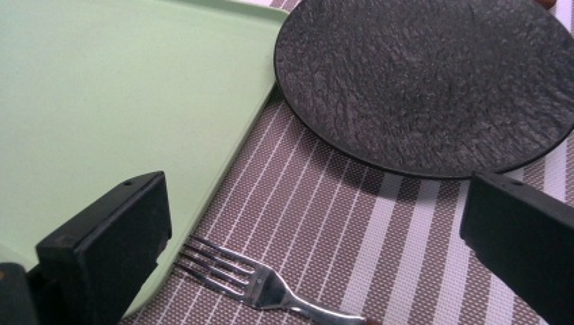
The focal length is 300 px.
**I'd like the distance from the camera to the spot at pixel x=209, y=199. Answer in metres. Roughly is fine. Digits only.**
0.18

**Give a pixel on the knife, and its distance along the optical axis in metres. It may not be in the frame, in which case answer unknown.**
unknown

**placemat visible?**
Yes.

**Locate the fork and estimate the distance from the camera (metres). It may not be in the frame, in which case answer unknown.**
x=261, y=285, 0.16 meters

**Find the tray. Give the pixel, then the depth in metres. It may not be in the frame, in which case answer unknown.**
x=102, y=102, 0.24 meters

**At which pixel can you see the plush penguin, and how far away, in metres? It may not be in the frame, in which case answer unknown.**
unknown

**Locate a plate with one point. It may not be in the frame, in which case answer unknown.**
x=432, y=87

